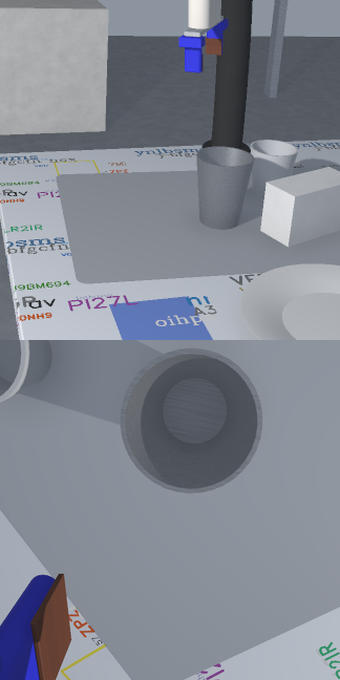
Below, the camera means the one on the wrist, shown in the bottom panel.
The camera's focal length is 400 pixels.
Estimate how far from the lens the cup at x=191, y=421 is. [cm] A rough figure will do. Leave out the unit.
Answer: 33
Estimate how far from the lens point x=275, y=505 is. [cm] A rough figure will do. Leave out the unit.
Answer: 35
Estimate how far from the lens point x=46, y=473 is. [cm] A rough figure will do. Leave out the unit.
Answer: 36
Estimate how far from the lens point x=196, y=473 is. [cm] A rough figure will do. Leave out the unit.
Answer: 27
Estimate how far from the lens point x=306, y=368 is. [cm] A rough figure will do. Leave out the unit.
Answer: 32
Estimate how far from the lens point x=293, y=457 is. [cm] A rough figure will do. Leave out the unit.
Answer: 34
